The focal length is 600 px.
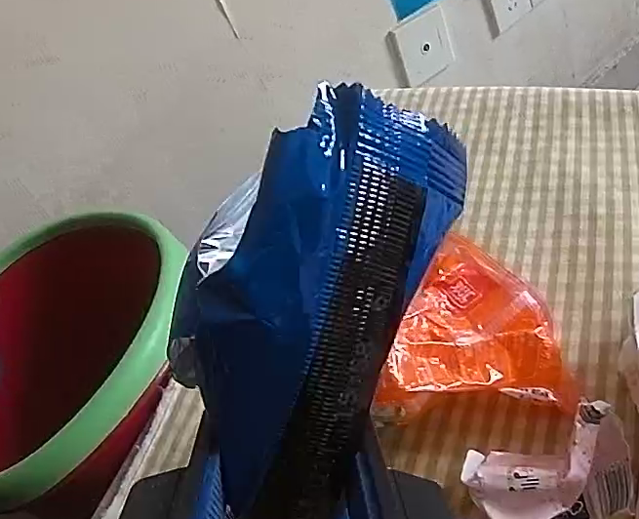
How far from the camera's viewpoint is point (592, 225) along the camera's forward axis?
31.4 centimetres

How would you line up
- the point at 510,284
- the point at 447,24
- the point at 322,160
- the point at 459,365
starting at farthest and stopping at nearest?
the point at 447,24 → the point at 510,284 → the point at 459,365 → the point at 322,160

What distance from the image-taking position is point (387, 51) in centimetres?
69.8

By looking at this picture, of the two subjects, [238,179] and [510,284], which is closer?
[510,284]

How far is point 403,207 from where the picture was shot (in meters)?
0.094

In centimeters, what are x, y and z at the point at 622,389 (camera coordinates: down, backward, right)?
(5.8, -24.7, 14.0)

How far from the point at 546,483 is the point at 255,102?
20.52 inches

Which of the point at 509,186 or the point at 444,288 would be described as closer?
the point at 444,288

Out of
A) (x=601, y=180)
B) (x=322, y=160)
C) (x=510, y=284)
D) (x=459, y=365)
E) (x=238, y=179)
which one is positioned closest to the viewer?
(x=322, y=160)

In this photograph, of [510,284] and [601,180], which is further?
[601,180]

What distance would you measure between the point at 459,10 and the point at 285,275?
74.5cm

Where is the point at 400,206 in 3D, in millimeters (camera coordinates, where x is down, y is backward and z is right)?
(-8, -94, 13)

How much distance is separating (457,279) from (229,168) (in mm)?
410

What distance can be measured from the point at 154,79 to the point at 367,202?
1.702 ft

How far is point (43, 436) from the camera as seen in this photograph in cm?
49.5

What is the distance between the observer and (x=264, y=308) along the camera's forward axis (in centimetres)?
9.3

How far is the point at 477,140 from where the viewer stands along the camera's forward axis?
1.300 ft

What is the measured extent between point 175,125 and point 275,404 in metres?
0.537

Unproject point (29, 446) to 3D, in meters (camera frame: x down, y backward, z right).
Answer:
(0.166, -0.475, -0.258)

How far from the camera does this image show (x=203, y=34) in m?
0.561

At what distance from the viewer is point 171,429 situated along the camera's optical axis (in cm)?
32.1

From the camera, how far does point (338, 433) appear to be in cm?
9.7

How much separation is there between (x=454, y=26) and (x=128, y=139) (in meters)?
0.447
